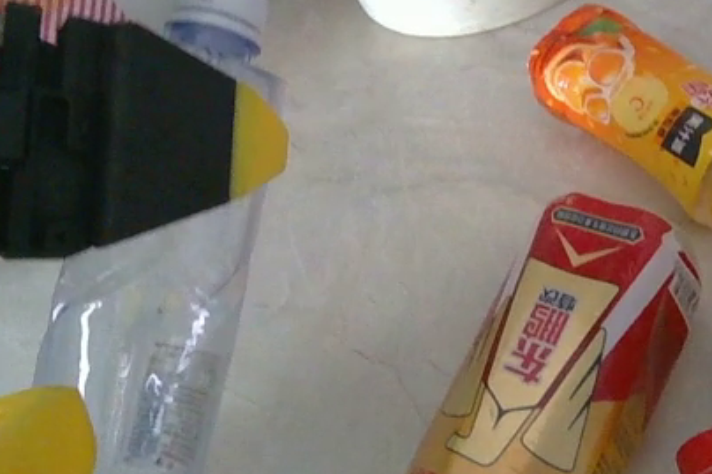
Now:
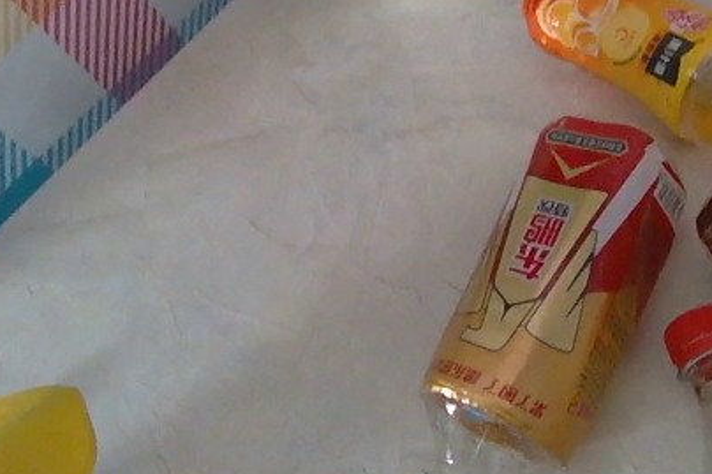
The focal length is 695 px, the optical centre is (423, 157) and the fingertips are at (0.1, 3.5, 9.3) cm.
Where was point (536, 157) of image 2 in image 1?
[540, 238]
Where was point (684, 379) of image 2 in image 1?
out of view
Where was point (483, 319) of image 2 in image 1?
[473, 426]
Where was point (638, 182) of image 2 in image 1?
[653, 275]
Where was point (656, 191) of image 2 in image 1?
[671, 285]
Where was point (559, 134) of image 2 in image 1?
[566, 213]
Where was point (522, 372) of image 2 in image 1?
out of view
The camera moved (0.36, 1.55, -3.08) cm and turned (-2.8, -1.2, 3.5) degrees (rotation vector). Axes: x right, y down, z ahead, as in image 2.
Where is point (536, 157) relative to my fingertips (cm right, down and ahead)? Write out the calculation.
Same point in image 1: (540, 238)
Lens distortion: small
Corrected for the turn = (540, 238) rotated by (2.8, 1.2, -3.5) degrees = (558, 196)
Disparity in y = 196 − 157 = 39 px
Pixels from centre = 196 − 157 = 39 px
Depth = (focal length × move down − pixels from centre × move ahead) / disparity = (695 × 1.55 − 39 × (-3.08)) / 39 = (1077.25 − (-120.12)) / 39 = 1197.37 / 39 = 30.7 cm
Right of the camera = (x − centre x) × depth / focal length = (536 − 423) × 30.7 / 695 = 5.0 cm
Down from the camera = (y − centre y) × depth / focal length = (157 − 157) × 30.7 / 695 = 0.0 cm
Offset = (right, down, depth) − fingertips = (5.0, 0.0, 30.7) − (0.1, 3.5, 9.3) = (4.9, -3.5, 21.4) cm
Between the fingers? no
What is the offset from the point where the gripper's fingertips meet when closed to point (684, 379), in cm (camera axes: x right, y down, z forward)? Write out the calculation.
Same point in image 1: out of view, so can't triangulate
Estimated depth ≈ 26.1 cm
Right of the camera = (x − centre x) × depth / focal length = (684 − 423) × 26.1 / 695 = 9.8 cm
Down from the camera = (y − centre y) × depth / focal length = (379 − 157) × 26.1 / 695 = 8.3 cm
Offset = (right, down, depth) − fingertips = (9.8, 8.3, 26.1) − (0.1, 3.5, 9.3) = (9.7, 4.8, 16.8) cm
Between the fingers? no
